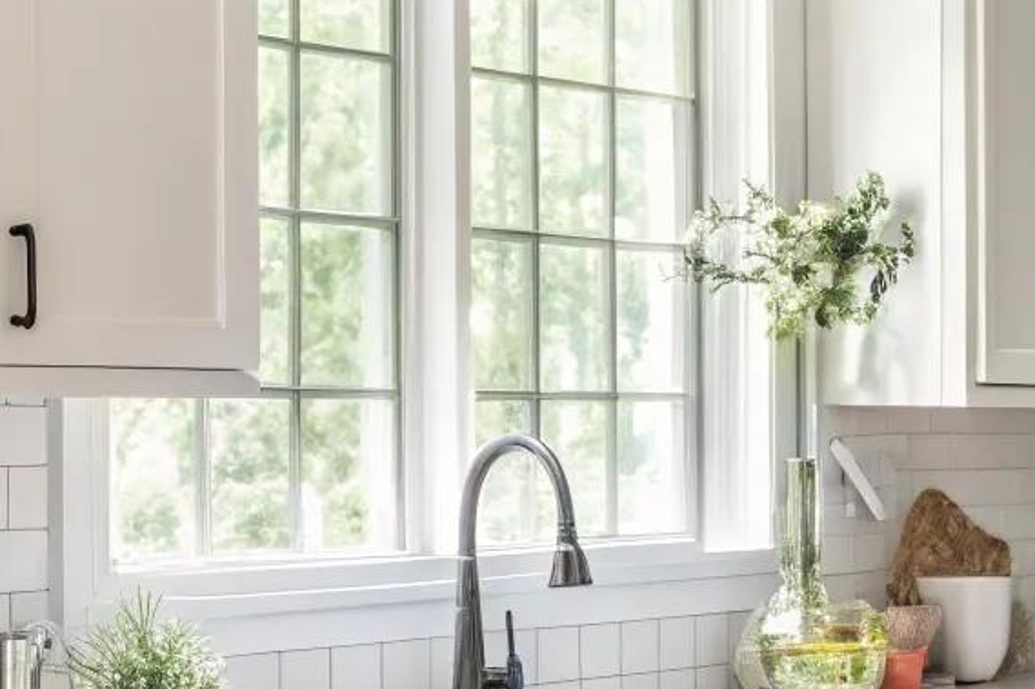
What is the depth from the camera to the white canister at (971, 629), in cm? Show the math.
Opposite edges: (967, 574), (967, 684)
Actual span across the line of sight ≈ 20.0 cm
Span in pixels = 684 - 574 = 110 px
Focal length ≈ 2690 px
Depth = focal length * actual span / span in pixels = 2690 * 20.0 / 110 = 489.1 cm
